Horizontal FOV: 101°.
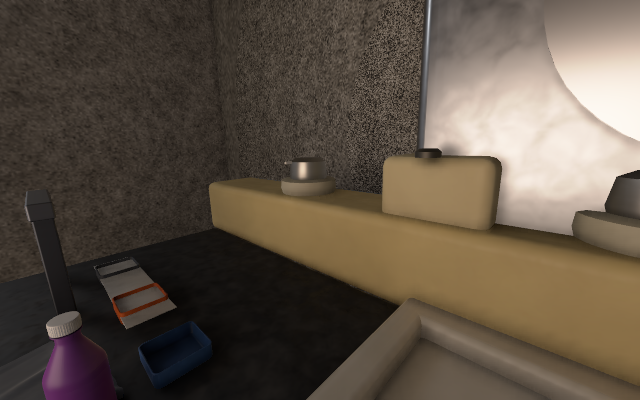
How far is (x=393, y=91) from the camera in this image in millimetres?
1294

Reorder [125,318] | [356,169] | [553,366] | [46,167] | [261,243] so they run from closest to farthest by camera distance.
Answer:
[553,366], [125,318], [261,243], [356,169], [46,167]

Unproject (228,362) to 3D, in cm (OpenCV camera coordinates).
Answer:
(-17.0, 30.2, 49.0)

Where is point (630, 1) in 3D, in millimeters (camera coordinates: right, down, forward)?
(417, -267, 354)

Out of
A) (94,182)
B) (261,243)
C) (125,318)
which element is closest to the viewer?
(125,318)

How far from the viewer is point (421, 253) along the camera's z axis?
575mm

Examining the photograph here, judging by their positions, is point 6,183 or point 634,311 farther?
point 6,183

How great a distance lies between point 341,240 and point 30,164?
2.07 metres

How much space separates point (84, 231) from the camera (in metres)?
1.85

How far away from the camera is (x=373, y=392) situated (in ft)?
1.35

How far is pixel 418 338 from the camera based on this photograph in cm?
53.4

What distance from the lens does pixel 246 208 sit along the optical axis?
41.18 inches

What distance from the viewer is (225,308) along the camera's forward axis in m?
0.65

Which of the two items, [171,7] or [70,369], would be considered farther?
[171,7]

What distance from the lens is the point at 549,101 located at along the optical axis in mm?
467

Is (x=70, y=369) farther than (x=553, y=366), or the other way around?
(x=553, y=366)

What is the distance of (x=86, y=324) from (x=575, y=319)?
0.96 m

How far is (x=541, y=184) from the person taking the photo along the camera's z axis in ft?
1.62

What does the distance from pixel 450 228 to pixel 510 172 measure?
0.16 m

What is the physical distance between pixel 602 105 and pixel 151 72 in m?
2.50

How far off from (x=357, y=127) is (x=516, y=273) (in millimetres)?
1150

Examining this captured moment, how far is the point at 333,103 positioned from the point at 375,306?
1.23 metres

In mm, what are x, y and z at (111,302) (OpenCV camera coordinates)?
(-544, 268, 688)
